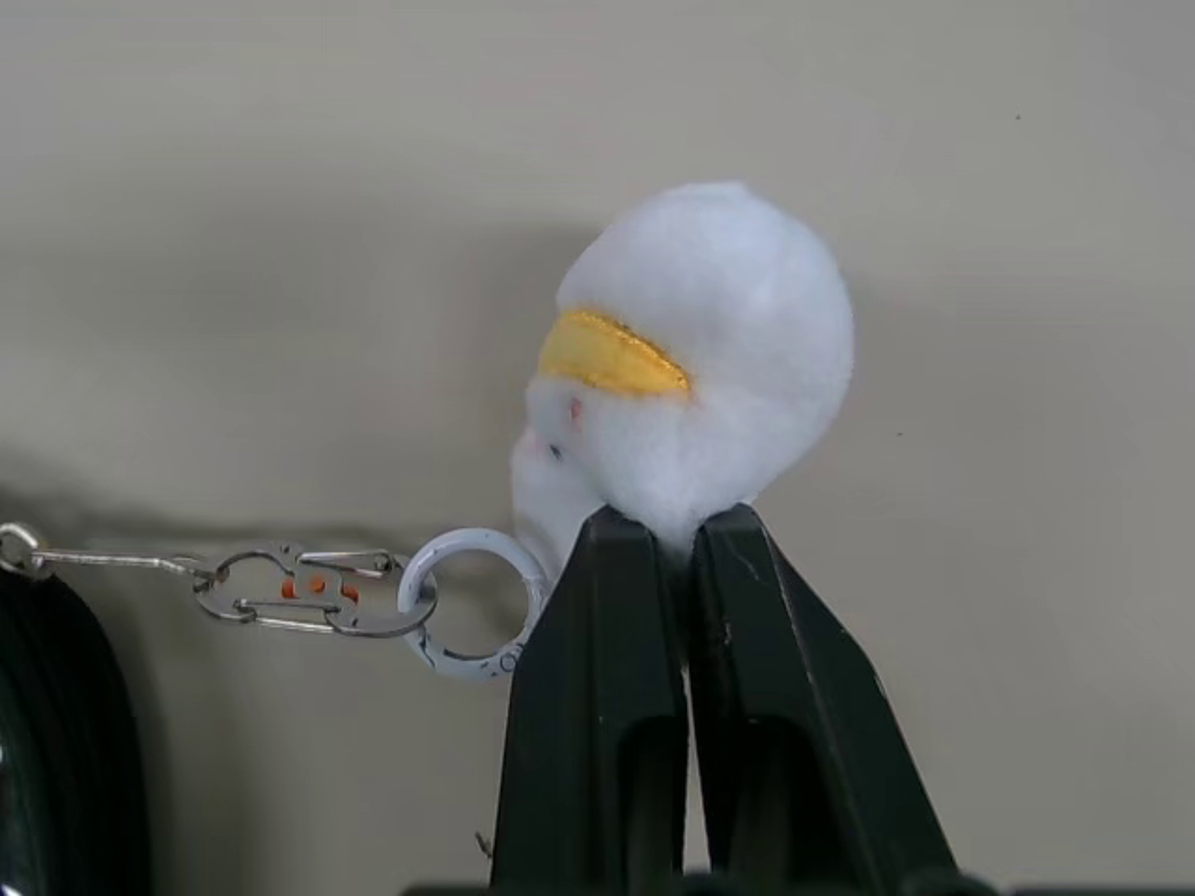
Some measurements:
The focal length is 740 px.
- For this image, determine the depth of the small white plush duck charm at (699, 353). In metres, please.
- 0.082 m
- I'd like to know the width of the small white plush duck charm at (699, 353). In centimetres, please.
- 3.8 cm
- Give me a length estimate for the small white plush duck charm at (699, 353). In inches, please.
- 2.1 in
